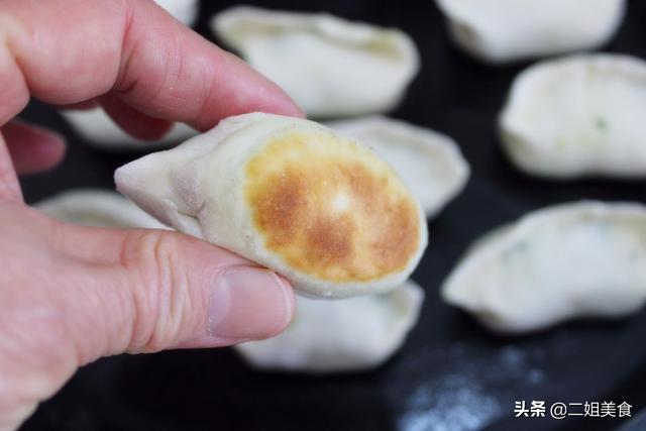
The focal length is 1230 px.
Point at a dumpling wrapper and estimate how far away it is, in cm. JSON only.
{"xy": [288, 201], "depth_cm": 20.7}
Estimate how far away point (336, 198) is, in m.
0.211
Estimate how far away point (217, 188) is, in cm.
20.9
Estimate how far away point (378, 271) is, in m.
0.216
